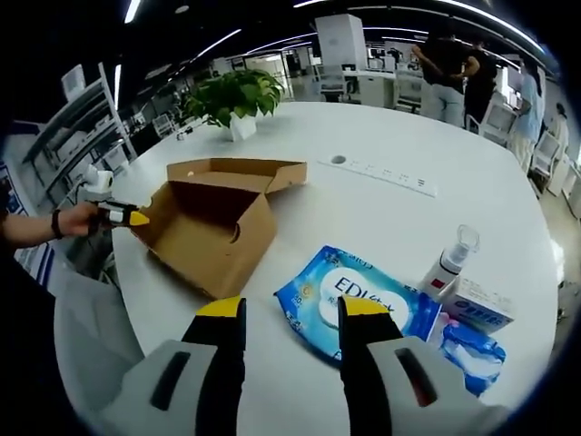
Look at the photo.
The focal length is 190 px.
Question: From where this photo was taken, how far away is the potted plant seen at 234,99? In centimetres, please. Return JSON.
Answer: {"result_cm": 55.0}

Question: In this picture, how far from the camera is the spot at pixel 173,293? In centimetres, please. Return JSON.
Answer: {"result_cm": 27.0}

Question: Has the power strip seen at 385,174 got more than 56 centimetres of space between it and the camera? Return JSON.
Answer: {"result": false}

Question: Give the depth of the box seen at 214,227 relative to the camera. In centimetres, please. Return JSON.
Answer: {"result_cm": 36.1}

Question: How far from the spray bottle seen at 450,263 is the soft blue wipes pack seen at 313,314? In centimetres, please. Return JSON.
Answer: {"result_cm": 15.2}

